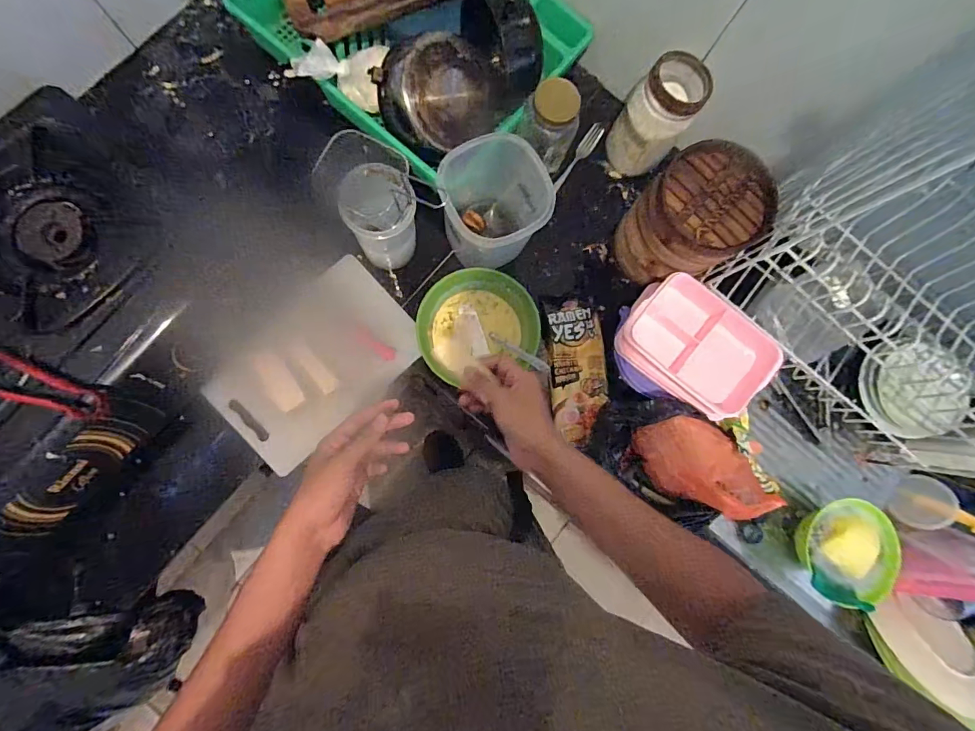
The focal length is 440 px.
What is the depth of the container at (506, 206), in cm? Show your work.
Edge pixels: (496, 131), (496, 269)
True size ~ 20.0 cm
Size in pixels = 269 - 131 = 138 px
Depth = focal length * true size / size in pixels = 440 * 20.0 / 138 = 63.8 cm
